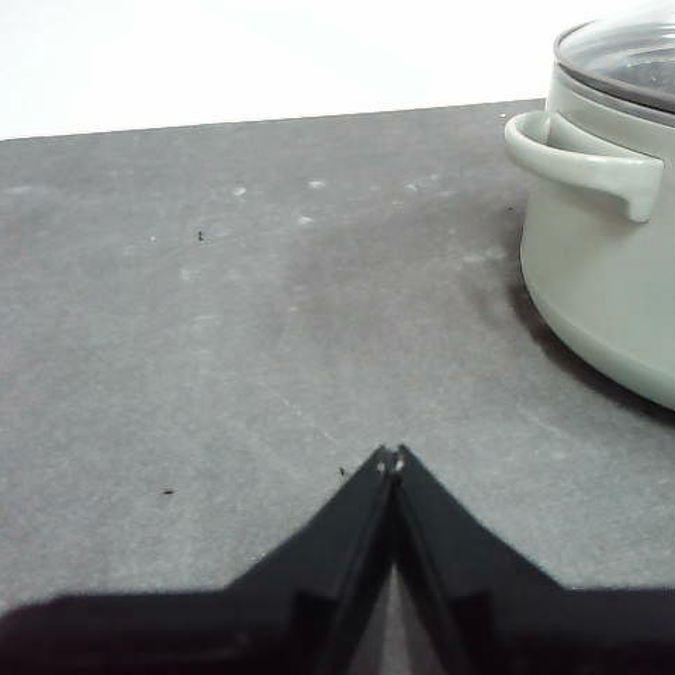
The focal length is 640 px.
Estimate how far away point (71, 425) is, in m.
0.307
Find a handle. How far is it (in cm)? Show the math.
Pixel: (592, 162)
Opposite edges: (505, 127), (655, 194)
Span in the image = sqrt((655 - 505)**2 + (194 - 127)**2) = 164 px
Actual span ~ 6.5 cm
Distance from the camera = focal length * actual span / span in the image = 640 * 6.5 / 164 = 25.4 cm
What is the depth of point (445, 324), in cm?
37.1
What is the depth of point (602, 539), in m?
0.249
